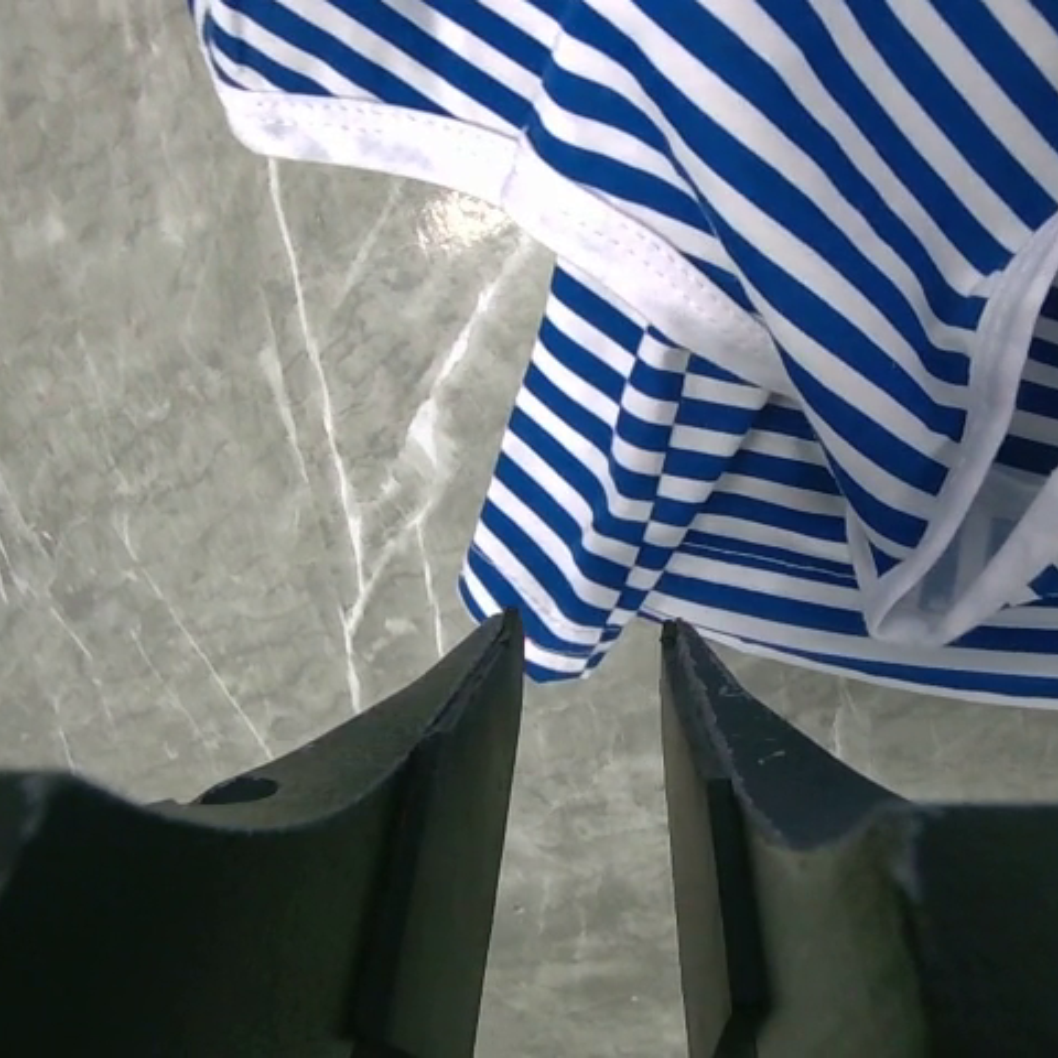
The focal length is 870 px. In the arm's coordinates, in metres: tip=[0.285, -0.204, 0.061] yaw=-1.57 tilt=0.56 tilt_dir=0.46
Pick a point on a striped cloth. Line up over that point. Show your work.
Striped cloth: at (929, 386)
Spot straight below the gripper: (623, 589)
Offset right in the image ≈ 0.050 m
Offset up in the image ≈ 0.044 m
Image right, in the arm's axes = (cos(yaw), sin(yaw)) = (cos(-1.57), sin(-1.57)) = (0.001, -1.000)
Image up, in the arm's axes = (-sin(yaw), cos(yaw)) = (1.000, 0.001)
Move = offset right × image right + offset up × image up = 0.050 × (0.001, -1.000) + 0.044 × (1.000, 0.001) = (0.044, -0.050) m
New position = tip + move = (0.285, -0.204) + (0.044, -0.050) = (0.329, -0.254) m
Length of the move = √(0.044² + (-0.050)²) = 0.067 m
Lined up before moving (within 0.02 m)? 0.067 ≥ 0.02, so no
